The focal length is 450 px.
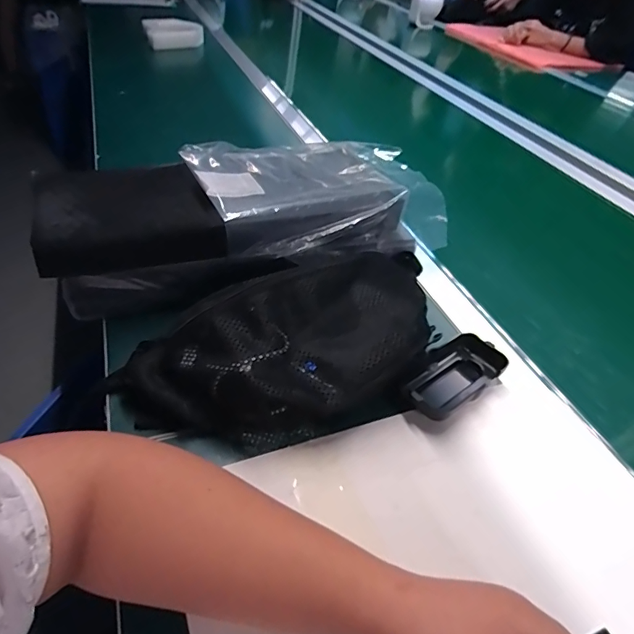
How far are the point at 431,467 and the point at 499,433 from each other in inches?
3.11

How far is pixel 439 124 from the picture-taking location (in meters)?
2.181

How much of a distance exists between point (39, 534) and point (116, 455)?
0.055 m

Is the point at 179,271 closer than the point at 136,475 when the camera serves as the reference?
No

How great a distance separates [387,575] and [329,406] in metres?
0.126

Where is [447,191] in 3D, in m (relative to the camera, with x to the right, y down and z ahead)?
(0.619, -0.600, 2.211)

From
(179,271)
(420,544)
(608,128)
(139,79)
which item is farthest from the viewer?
(608,128)

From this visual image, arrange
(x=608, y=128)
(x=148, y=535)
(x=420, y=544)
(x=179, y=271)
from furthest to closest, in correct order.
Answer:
(x=608, y=128)
(x=179, y=271)
(x=420, y=544)
(x=148, y=535)

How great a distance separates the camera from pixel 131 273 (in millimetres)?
412

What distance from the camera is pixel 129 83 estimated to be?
1152 mm

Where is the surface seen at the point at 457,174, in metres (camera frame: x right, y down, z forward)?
(0.648, -0.667, 2.162)

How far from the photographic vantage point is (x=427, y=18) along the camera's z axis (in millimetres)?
1645

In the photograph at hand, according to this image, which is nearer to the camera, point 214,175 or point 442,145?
point 214,175

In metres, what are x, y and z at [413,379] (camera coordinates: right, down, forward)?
(0.084, 0.055, 0.411)

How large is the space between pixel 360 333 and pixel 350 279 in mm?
53

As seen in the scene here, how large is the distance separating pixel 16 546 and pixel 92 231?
0.263 meters

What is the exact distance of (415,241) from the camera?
0.509m

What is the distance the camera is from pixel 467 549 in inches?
12.81

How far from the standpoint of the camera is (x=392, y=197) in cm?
46.9

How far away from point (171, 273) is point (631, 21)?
2.135 metres

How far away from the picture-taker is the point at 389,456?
1.195ft

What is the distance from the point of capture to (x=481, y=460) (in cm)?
37.8

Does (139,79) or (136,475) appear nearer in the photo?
(136,475)
